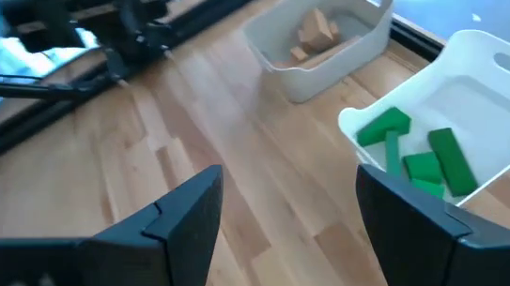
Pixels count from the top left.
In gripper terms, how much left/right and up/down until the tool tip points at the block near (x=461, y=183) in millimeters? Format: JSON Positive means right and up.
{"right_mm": 192, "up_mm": -110}
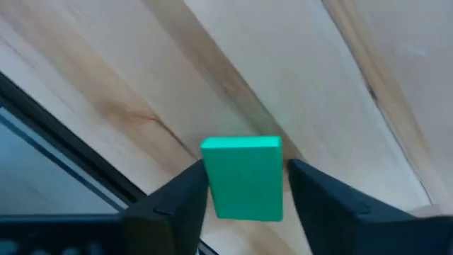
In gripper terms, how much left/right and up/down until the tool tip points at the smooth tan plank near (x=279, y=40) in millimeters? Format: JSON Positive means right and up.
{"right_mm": 5, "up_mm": 56}
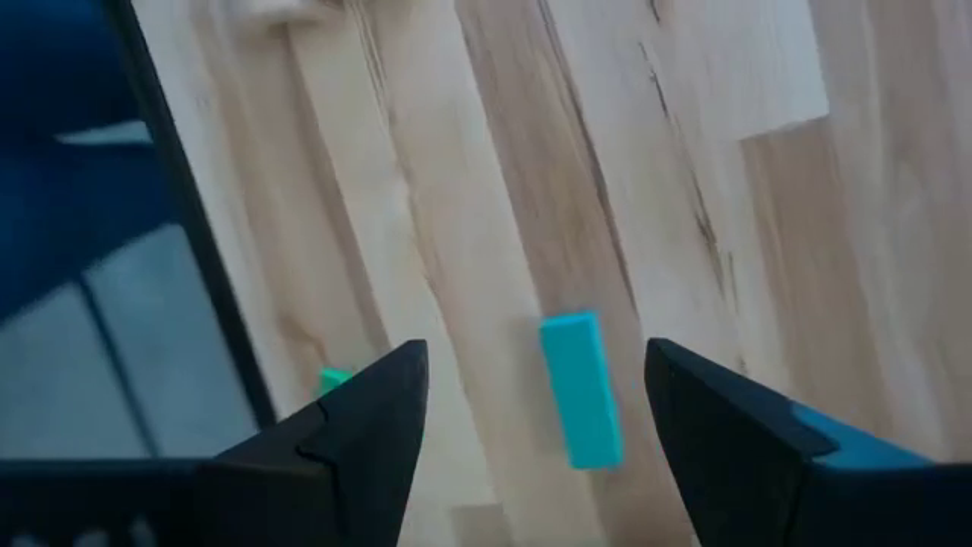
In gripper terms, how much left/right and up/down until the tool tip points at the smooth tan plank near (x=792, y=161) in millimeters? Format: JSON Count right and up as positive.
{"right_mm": 107, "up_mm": 30}
